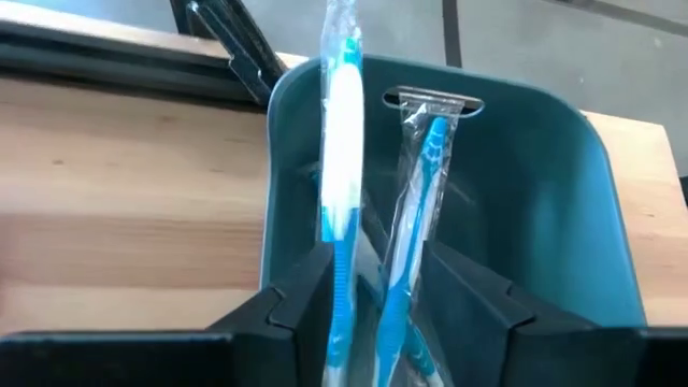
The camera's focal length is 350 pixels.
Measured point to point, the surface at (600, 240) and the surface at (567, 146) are 4.5 cm apart.
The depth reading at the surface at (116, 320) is 15.5 cm.
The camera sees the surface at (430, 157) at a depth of 14.6 cm.
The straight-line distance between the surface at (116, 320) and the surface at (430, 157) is 15.7 cm.
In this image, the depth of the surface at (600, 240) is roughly 15.3 cm.
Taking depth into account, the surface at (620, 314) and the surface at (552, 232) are 4.5 cm apart.
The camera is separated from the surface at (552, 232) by 17.3 cm.
